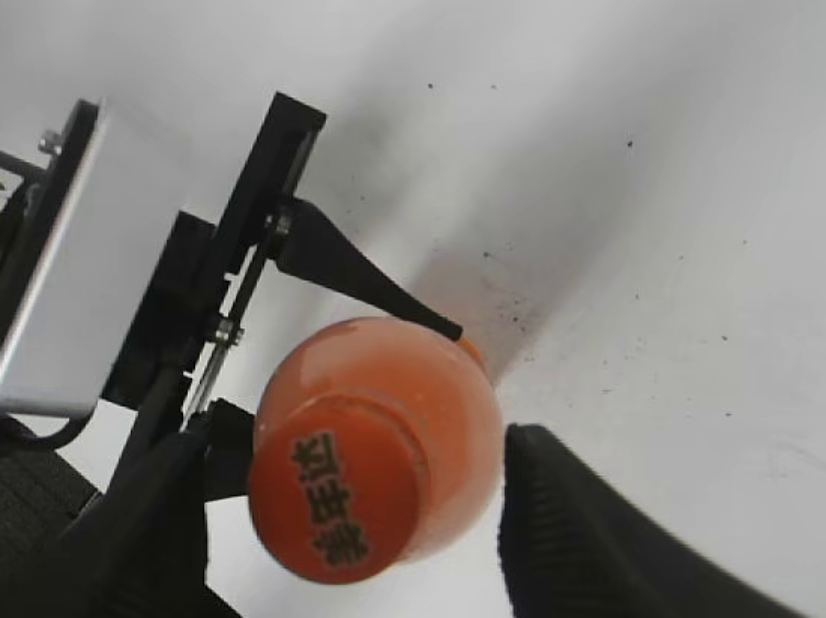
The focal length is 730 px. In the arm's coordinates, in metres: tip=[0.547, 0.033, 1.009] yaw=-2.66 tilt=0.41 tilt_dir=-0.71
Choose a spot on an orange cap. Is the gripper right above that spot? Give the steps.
Orange cap: pixel (337, 479)
Going straight down, the gripper lands at: (355, 487)
Error right in the image ~ -0.003 m
Error up in the image ~ 0.001 m
Image right, in the arm's axes = (cos(yaw), sin(yaw)) = (cos(-2.66), sin(-2.66)) = (-0.886, -0.463)
Image up, in the arm's axes = (-sin(yaw), cos(yaw)) = (0.463, -0.886)
Move = error right * image right + error up * image up = -0.003 * (-0.886, -0.463) + 0.001 * (0.463, -0.886) = (0.003, 0.001) m
New position = tip + move = (0.547, 0.033) + (0.003, 0.001) = (0.550, 0.034) m
Distance to move = sqrt(0.003**2 + 0.001**2) = 0.003 m
Lined up (within 0.02 m)? 0.003 < 0.02, so yes
